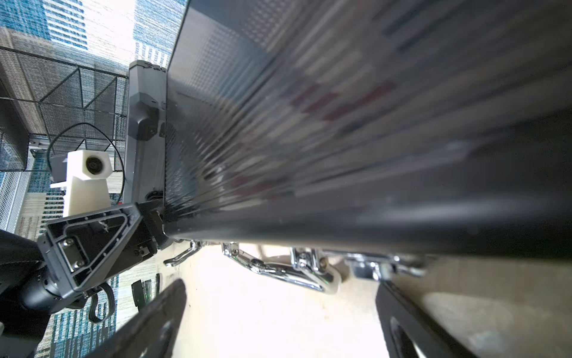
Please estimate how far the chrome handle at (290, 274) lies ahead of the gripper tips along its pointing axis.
37 millimetres
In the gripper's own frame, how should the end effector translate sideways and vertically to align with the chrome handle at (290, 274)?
5 millimetres to the right, 34 millimetres down
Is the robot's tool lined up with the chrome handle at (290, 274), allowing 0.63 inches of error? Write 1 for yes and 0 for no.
0
